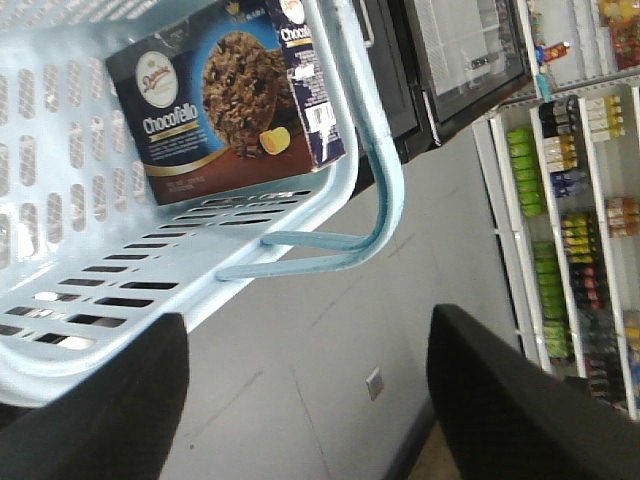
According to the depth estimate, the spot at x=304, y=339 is 1855 millimeters from the camera.
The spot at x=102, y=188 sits 371 millimeters from the camera.
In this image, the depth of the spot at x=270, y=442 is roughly 1659 millimeters.
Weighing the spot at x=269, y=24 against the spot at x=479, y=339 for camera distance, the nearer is the spot at x=479, y=339.
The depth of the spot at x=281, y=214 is 323 millimeters.
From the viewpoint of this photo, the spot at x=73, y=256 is 351 millimeters away.
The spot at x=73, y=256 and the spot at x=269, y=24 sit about 209 millimeters from each other.
